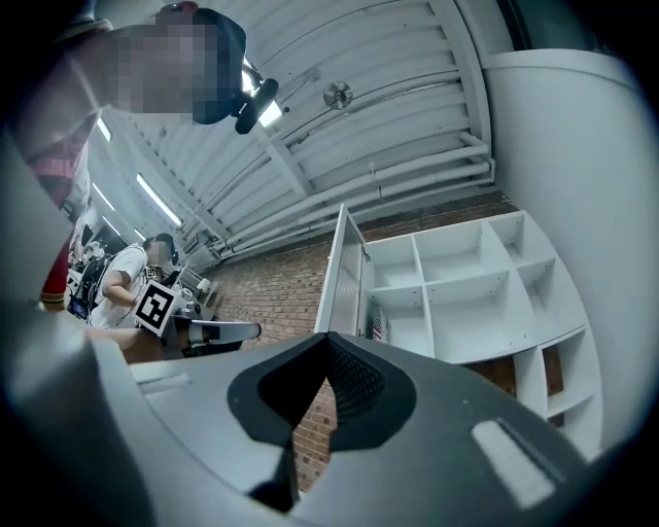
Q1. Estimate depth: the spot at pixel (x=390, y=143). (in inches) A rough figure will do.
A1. 48in

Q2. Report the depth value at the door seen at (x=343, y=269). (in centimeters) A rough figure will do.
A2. 58cm

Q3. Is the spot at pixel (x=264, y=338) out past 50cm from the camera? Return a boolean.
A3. true

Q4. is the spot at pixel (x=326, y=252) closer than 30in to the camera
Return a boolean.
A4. false

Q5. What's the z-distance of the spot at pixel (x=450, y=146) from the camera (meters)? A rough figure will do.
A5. 1.07m

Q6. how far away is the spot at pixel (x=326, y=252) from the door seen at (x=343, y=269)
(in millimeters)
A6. 962mm

